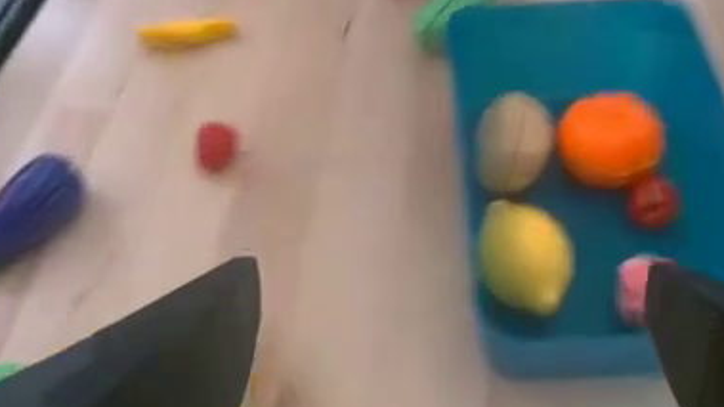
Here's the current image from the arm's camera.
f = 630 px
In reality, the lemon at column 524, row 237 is 4.3 cm wide.
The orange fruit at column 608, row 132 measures 5.2 cm across.
